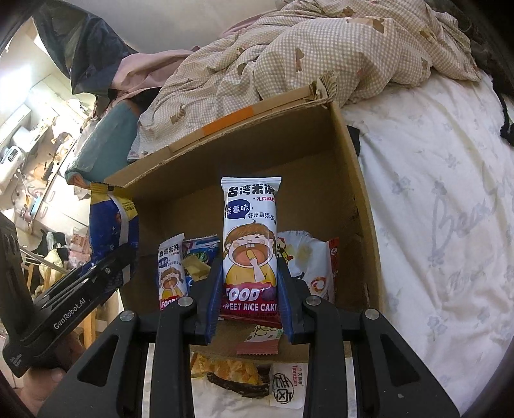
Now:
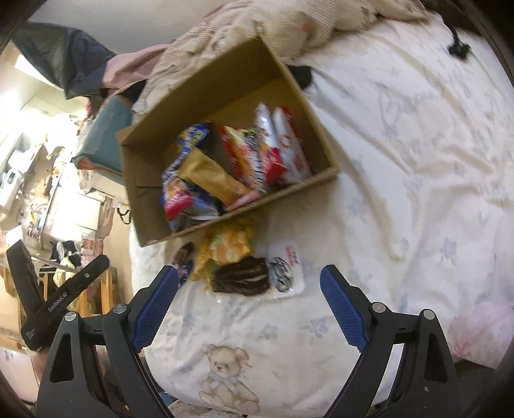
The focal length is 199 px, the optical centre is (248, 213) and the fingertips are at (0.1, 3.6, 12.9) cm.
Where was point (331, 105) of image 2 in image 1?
[379, 200]
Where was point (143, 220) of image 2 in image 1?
[132, 297]
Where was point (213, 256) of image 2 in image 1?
[214, 371]
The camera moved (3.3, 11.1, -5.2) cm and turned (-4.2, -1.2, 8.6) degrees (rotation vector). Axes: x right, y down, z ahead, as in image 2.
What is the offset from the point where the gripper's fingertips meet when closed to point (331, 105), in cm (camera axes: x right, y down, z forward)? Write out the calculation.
Same point in image 1: (379, 200)
Lens distortion: too large to triangulate
Estimated depth ≈ 25.2 cm
Right of the camera ≈ 12.7 cm
Down from the camera ≈ -16.6 cm
Offset = (right, down, depth) − fingertips = (12.7, -16.6, 25.2) − (0.1, 3.6, 12.9) = (12.6, -20.2, 12.3) cm
If I closed now, would that point be between the fingertips? no
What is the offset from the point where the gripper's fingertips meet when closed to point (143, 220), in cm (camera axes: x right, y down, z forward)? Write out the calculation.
Same point in image 1: (132, 297)
Lens distortion: too large to triangulate
Estimated depth ≈ 28.4 cm
Right of the camera ≈ -16.8 cm
Down from the camera ≈ 1.1 cm
Offset = (right, down, depth) − fingertips = (-16.8, 1.1, 28.4) − (0.1, 3.6, 12.9) = (-16.9, -2.5, 15.5) cm
If I closed now, would that point be between the fingertips? no
